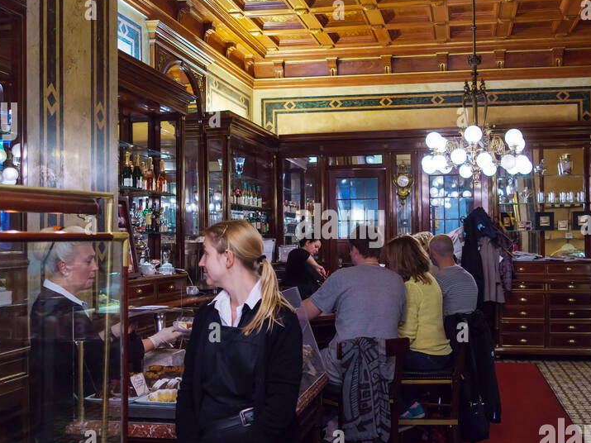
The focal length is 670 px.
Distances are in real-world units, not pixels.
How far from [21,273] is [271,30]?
26.6ft

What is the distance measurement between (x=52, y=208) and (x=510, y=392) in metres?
6.39

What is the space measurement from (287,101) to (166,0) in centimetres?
353

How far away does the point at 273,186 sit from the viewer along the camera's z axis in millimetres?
10345

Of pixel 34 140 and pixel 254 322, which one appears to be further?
pixel 34 140

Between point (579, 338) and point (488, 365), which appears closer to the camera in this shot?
point (488, 365)

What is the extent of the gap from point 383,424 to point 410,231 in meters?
6.54

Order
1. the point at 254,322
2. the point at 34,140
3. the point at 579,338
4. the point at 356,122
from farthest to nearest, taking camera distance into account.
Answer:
the point at 356,122, the point at 579,338, the point at 34,140, the point at 254,322

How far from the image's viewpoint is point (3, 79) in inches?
151

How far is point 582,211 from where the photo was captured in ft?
31.2

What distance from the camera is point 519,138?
777 cm

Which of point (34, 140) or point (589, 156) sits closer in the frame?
point (34, 140)

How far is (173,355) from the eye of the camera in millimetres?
3577

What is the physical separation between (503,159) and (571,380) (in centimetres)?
279

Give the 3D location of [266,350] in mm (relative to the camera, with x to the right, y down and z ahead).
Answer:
(-103, 471, 2408)

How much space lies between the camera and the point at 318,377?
3.38 meters

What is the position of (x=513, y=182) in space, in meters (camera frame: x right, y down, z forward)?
(3.24, -0.58, 9.75)

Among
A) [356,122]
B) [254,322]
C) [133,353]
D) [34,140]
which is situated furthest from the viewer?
[356,122]

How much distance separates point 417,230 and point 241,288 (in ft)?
25.9

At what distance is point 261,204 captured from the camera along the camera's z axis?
9.88 meters

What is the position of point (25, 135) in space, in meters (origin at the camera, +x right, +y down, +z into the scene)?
(-1.52, -0.48, 3.93)

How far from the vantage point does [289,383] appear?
2397mm

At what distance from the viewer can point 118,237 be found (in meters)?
1.81
